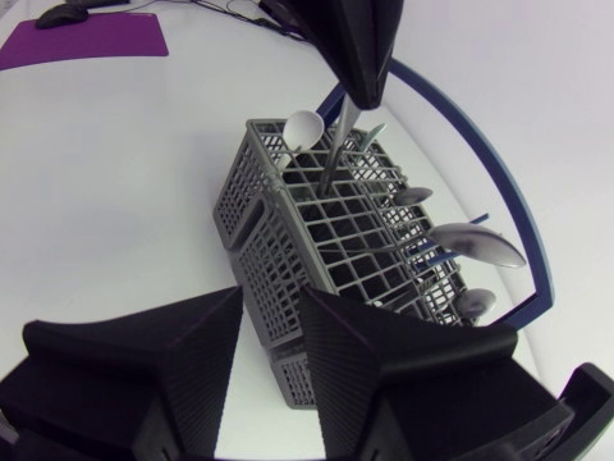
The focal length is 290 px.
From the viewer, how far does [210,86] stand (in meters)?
0.41

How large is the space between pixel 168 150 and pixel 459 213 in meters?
0.59

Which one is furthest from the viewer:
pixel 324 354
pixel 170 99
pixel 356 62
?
pixel 170 99

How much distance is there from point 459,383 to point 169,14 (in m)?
0.80

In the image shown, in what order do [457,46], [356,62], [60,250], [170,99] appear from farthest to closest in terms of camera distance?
[457,46] → [170,99] → [60,250] → [356,62]

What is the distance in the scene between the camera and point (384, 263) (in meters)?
0.20

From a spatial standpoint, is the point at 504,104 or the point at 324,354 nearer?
the point at 324,354

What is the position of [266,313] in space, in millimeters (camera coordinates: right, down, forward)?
(-31, 67, 226)

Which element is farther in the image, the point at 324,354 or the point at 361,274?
the point at 361,274

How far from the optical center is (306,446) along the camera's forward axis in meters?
0.21

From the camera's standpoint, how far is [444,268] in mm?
225

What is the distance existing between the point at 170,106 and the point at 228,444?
1.304 ft

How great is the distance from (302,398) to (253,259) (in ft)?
0.40

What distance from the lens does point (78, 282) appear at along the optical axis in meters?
0.18

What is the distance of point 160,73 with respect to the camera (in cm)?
36.8

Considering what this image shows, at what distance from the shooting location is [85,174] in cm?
23.0

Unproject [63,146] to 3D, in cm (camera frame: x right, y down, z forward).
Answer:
(-26.7, -9.1, 22.8)

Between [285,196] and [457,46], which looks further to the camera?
[457,46]

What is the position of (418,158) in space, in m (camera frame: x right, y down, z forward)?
(0.269, -0.167, 0.641)

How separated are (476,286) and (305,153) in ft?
1.49

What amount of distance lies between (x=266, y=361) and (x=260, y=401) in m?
0.04

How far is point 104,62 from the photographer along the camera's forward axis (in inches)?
12.69

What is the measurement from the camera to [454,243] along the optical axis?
0.454ft
